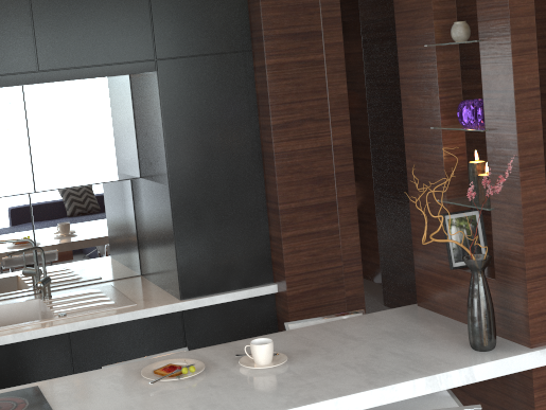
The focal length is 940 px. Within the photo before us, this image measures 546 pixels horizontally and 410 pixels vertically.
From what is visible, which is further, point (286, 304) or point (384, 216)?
point (384, 216)

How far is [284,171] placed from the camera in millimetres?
4520

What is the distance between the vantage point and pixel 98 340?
172 inches

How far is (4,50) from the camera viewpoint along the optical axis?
4.04 metres

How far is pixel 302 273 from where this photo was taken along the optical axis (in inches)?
182

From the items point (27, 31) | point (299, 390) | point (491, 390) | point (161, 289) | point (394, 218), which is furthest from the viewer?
point (394, 218)

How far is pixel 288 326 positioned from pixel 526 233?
1.15 metres

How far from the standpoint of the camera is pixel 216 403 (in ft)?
10.4

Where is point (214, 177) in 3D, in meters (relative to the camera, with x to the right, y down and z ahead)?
(-0.28, -0.13, 4.52)

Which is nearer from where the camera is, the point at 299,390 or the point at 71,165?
the point at 299,390

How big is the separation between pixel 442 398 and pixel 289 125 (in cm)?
162

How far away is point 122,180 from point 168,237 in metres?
0.47

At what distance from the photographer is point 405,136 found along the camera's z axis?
399 cm

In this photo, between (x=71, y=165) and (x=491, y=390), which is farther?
(x=71, y=165)

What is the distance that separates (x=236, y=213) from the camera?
4594mm

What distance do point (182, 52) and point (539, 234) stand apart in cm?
186

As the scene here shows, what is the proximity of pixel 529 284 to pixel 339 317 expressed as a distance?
3.20 feet

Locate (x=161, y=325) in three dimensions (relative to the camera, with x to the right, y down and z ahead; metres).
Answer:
(-0.54, 0.58, 4.49)

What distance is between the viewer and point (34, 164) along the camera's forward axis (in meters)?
4.62

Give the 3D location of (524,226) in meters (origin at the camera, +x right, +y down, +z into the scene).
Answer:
(0.88, 0.07, 3.40)

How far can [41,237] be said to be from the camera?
488cm

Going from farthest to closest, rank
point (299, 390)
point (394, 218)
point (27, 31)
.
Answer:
1. point (394, 218)
2. point (27, 31)
3. point (299, 390)

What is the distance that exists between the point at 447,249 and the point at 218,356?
1.00 meters
